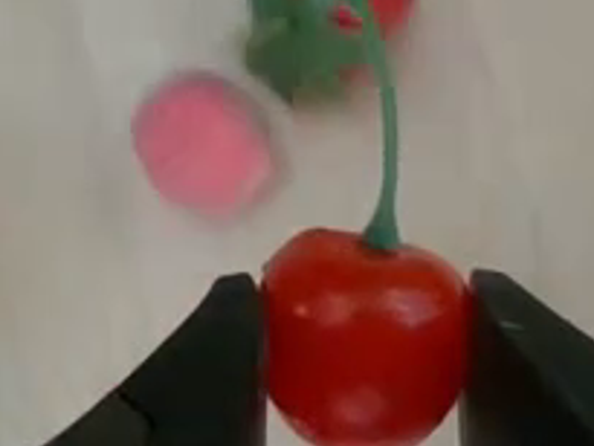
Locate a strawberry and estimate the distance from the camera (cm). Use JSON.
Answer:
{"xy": [325, 1], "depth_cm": 19.6}

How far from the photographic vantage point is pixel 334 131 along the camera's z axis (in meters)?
0.221

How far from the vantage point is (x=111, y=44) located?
232 millimetres

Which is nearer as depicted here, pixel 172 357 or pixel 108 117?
pixel 172 357

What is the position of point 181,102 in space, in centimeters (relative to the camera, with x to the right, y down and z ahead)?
(-2.5, -2.6, 20.2)

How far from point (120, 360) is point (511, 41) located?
119 millimetres

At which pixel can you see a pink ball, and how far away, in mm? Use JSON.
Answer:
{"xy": [207, 146], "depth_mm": 202}

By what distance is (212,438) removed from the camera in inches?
2.67

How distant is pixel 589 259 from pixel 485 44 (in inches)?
2.13

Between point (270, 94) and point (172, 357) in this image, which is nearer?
point (172, 357)

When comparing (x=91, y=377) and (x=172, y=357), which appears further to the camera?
(x=91, y=377)

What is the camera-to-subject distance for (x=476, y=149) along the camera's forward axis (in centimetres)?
21.6

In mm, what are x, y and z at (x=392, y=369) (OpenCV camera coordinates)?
(9, 14, 95)

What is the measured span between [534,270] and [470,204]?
20 mm

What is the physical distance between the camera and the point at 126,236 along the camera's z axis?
228 millimetres

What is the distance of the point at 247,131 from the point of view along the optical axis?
204 millimetres

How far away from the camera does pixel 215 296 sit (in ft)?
0.319

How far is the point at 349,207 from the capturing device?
0.220m

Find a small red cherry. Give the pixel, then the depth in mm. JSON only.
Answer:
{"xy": [363, 343], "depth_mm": 94}

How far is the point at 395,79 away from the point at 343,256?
0.129m
